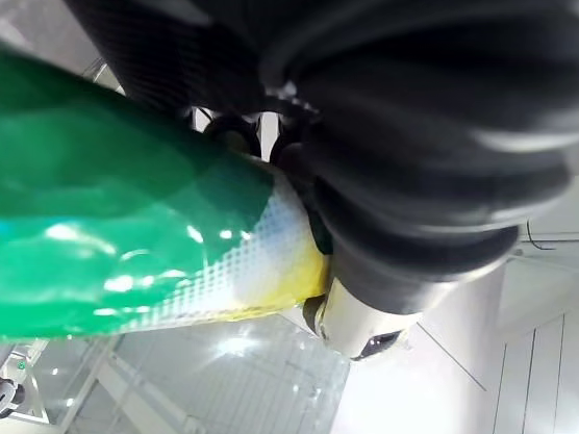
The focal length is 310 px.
- the spot at pixel x=369, y=272 camera distance: 3 in
- viewer distance to the spot at pixel x=302, y=113: 4 in
- range to the spot at pixel x=173, y=79: 3 in
- camera depth of the spot at pixel x=324, y=210: 3 in
